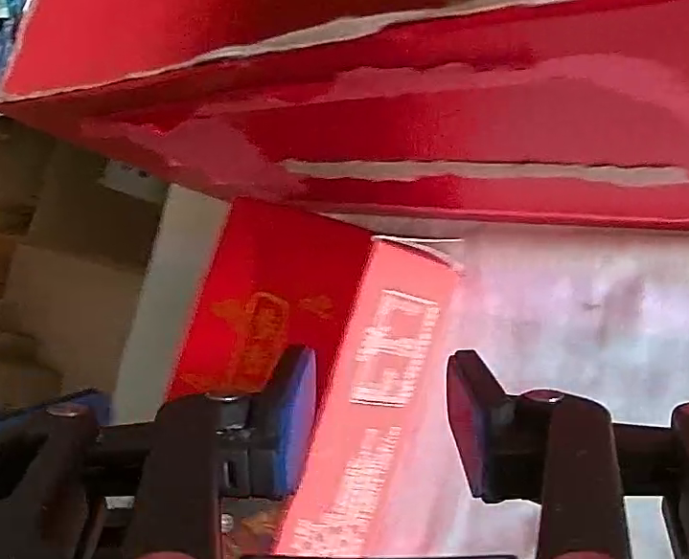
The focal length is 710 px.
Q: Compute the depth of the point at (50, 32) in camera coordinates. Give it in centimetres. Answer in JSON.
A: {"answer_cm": 22}
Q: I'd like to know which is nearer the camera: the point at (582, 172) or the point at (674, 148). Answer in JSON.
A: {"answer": "point at (674, 148)"}
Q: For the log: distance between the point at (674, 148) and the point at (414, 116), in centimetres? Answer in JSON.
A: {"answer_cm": 5}
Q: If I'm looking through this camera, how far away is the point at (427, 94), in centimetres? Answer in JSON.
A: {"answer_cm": 12}
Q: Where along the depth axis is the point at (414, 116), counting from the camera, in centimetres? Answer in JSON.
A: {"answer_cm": 13}
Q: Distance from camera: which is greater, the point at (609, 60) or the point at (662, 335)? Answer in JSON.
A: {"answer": "point at (662, 335)"}
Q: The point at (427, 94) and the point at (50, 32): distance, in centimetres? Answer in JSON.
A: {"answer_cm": 17}
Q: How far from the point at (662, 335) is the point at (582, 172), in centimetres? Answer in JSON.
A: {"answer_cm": 6}
